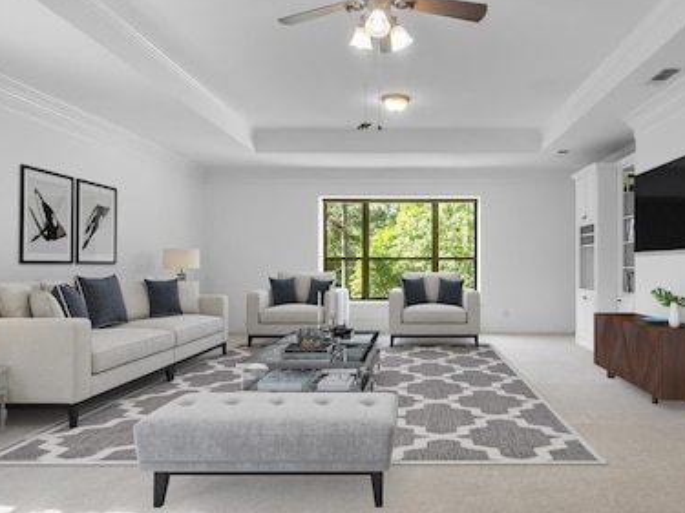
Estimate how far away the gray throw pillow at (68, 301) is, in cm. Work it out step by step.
Opposite edges: (61, 282), (82, 318)
True size ≈ 32.2 cm
Apparent size = √((82 − 61)² + (318 − 282)²) = 42 px
Focal length ≈ 580 px
Depth = focal length × true size / apparent size = 580 × 32.2 / 42 = 444.7 cm
